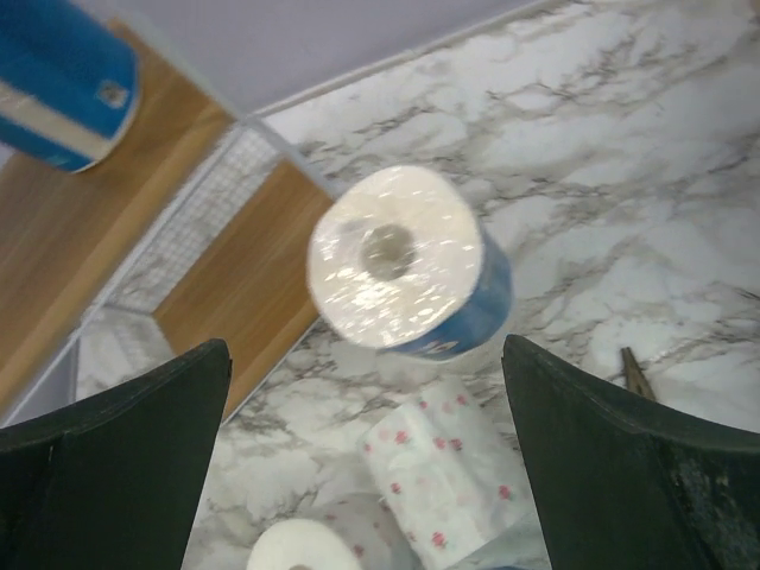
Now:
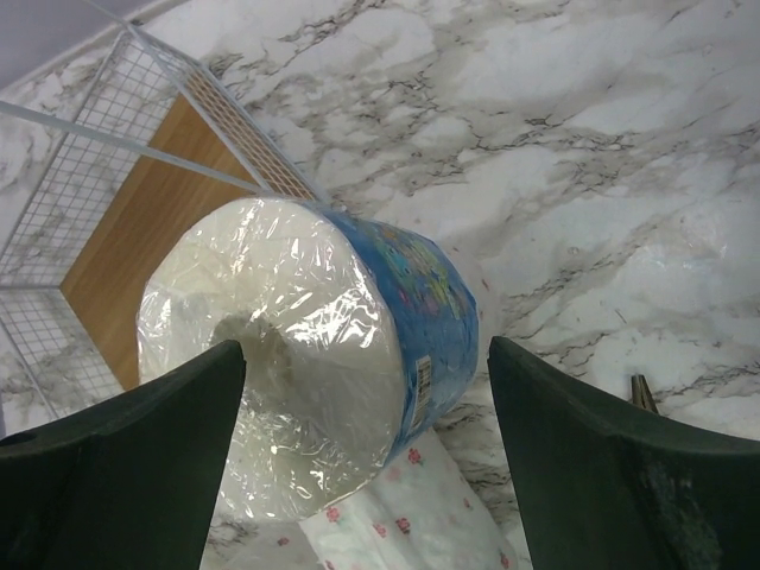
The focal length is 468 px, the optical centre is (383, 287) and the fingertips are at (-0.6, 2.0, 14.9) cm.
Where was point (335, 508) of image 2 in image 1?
[404, 432]
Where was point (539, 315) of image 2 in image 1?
[549, 311]
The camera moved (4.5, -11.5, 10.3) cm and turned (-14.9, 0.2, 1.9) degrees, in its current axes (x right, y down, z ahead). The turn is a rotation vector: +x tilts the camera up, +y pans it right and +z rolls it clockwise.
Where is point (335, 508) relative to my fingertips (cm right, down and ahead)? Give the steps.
In image 1: (404, 432)
Lens distortion: small
Corrected for the turn = (404, 432) rotated by (14.9, -0.2, -1.9) degrees = (404, 305)
Parallax in y = 305 − 508 = -203 px
Pixels from centre = 305 − 287 = 18 px
Depth = (focal length × move down − pixels from centre × move ahead) / parallax = (468 × (-11.5) − 18 × 10.3) / (-203) = (-5382 − 185.4) / (-203) = -5567.4 / (-203) = 27.4 cm
Right of the camera ≈ -2.8 cm
Down from the camera ≈ 13.1 cm
Offset = (right, down, depth) − fingertips = (-2.8, 13.1, 27.4) − (-0.6, 2.0, 14.9) = (-2.2, 11.1, 12.5) cm
Between the fingers? no
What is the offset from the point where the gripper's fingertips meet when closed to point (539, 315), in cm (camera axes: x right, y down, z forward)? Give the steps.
In image 1: (549, 311)
Lens distortion: small
Corrected for the turn = (549, 311) rotated by (14.9, -0.2, -1.9) degrees = (550, 182)
Parallax in y = 182 − 315 = -133 px
Pixels from centre = 182 − 287 = -105 px
Depth = (focal length × move down − pixels from centre × move ahead) / parallax = (468 × (-11.5) − (-105) × 10.3) / (-133) = (-5382 − (-1081.5)) / (-133) = -4300.5 / (-133) = 32.3 cm
Right of the camera = (x − centre x) × depth / focal length = (539 − 383) × 32.3 / 468 = 10.8 cm
Down from the camera = (y − centre y) × depth / focal length = (315 − 287) × 32.3 / 468 = 1.9 cm
Offset = (right, down, depth) − fingertips = (10.8, 1.9, 32.3) − (-0.6, 2.0, 14.9) = (11.4, -0.1, 17.4) cm
Between the fingers? no
